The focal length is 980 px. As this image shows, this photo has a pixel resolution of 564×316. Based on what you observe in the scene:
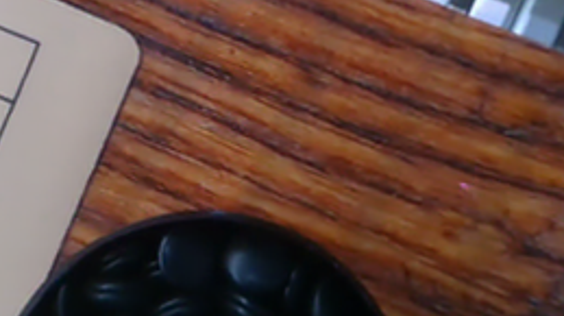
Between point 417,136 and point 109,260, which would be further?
point 417,136

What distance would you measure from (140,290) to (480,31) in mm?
153

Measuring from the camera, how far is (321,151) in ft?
1.144

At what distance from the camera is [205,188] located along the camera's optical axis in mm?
345

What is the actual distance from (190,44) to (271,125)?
0.040 m

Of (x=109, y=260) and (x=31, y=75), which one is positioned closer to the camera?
(x=109, y=260)

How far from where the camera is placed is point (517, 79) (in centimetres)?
35.4

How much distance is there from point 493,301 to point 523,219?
0.102ft

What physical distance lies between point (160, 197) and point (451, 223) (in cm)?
10.3

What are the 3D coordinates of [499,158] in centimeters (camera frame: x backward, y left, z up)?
(-35.3, -7.7, 0.0)

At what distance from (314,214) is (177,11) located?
0.285 feet

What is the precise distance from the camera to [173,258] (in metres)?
0.300

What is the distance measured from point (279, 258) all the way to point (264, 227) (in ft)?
0.034

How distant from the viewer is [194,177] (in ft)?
1.132

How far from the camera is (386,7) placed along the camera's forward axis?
0.353 meters

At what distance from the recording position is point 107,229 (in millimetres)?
341

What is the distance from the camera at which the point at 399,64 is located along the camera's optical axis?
352 mm

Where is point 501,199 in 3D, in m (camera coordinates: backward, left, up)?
(-0.352, -0.078, -0.015)

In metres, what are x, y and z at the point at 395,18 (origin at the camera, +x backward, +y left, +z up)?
(-0.353, -0.040, 0.050)

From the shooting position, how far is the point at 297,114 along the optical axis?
34.9 centimetres
